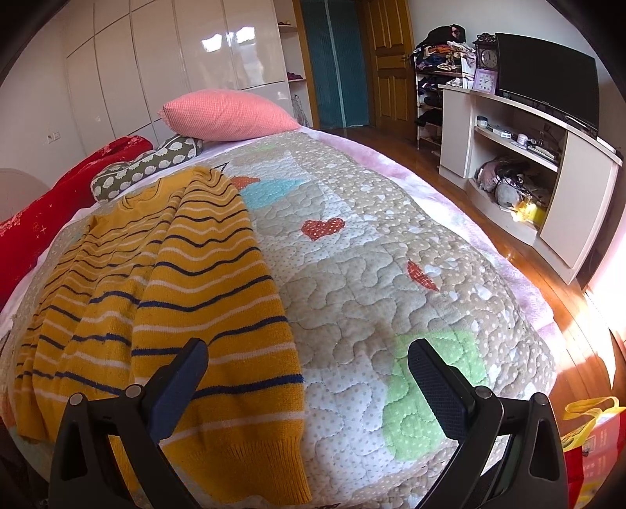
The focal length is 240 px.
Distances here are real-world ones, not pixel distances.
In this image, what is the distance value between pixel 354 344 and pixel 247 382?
0.224ft

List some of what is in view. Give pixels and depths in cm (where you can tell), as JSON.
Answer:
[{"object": "white TV cabinet", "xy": [540, 172]}, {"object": "pink pillow", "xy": [227, 116], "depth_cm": 53.4}]

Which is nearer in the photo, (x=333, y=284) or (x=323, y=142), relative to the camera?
(x=333, y=284)

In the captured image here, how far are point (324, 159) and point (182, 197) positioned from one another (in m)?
0.238

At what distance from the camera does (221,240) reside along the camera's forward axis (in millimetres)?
240

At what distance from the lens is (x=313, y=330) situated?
6.05 inches

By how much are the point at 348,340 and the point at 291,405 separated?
54mm

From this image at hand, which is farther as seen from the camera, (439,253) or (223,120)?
(223,120)

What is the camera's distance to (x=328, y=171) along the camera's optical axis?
1.093 ft

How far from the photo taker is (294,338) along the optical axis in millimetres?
150

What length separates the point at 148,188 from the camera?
43.8cm

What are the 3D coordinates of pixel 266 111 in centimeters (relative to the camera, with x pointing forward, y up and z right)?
(59.3, 47.1, -12.4)

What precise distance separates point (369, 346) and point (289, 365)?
51 mm

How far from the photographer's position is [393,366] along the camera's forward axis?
131 millimetres

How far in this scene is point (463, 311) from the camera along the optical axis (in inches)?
5.60

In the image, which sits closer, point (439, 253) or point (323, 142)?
point (439, 253)

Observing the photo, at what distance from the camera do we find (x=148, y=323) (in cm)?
14.6

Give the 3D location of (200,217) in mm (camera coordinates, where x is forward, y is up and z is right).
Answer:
(258, 62, -127)
